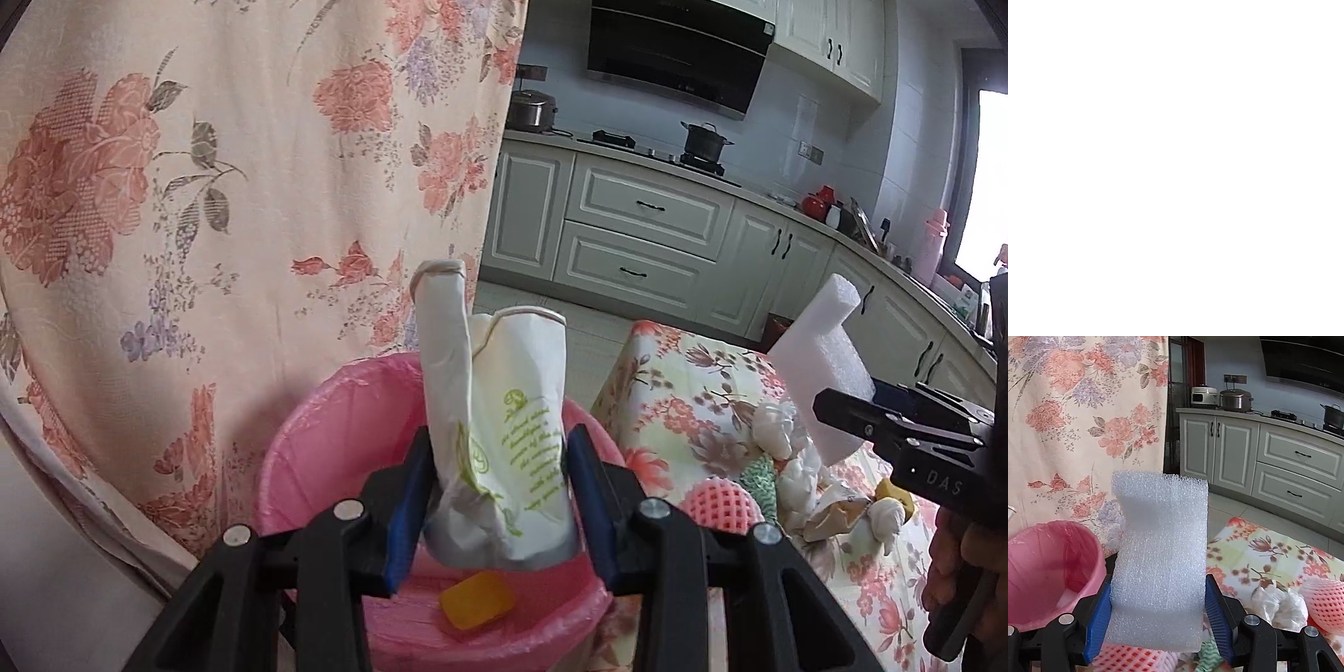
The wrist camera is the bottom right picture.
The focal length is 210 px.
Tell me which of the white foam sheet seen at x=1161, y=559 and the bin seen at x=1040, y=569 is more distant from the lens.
the bin
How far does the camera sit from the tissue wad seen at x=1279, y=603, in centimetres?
approx. 22.6 cm
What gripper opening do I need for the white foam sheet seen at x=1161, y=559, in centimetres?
approx. 5.0 cm
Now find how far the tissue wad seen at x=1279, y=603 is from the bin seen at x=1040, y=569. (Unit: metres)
approx. 0.455 m
